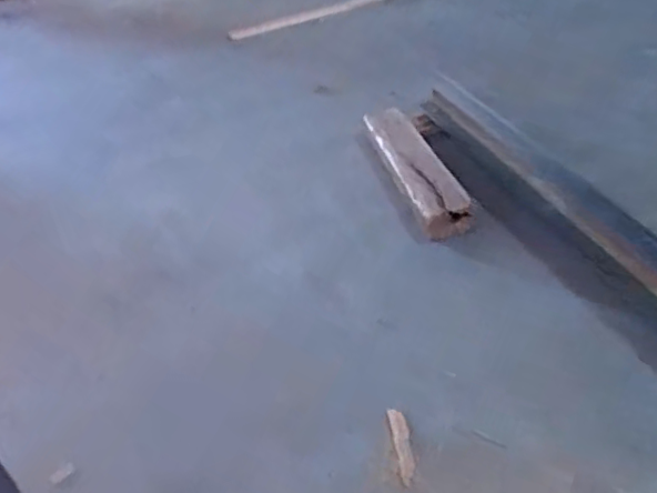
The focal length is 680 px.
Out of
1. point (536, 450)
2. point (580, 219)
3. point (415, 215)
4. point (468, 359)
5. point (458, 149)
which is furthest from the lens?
point (458, 149)

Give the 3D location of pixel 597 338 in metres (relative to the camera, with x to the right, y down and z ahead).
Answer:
(0.340, 0.116, 0.839)

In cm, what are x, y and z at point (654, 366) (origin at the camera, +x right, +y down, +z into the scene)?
(37.7, 14.0, 76.4)

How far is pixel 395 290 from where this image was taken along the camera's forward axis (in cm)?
100.9

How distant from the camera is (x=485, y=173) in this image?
116.4cm

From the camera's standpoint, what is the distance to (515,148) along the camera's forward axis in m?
1.09

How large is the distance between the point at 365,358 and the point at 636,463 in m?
0.36

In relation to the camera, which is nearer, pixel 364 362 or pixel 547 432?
pixel 547 432

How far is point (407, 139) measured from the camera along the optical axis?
4.098 feet

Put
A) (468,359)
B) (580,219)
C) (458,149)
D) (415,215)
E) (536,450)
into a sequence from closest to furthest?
(536,450), (468,359), (580,219), (415,215), (458,149)

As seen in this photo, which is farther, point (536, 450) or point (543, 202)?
point (543, 202)

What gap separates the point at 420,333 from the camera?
3.032ft

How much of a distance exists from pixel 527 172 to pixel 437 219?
173 millimetres

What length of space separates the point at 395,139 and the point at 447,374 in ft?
1.81

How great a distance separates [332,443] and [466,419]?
6.20 inches

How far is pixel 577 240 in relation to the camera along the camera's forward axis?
956 mm

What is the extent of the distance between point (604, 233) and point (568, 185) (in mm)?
111

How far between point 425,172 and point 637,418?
1.799 ft

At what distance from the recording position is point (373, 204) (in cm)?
120.4

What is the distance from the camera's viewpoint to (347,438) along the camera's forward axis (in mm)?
785

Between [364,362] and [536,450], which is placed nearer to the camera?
[536,450]

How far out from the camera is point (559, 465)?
2.267ft

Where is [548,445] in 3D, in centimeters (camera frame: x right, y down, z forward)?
(23.6, 21.3, 71.3)
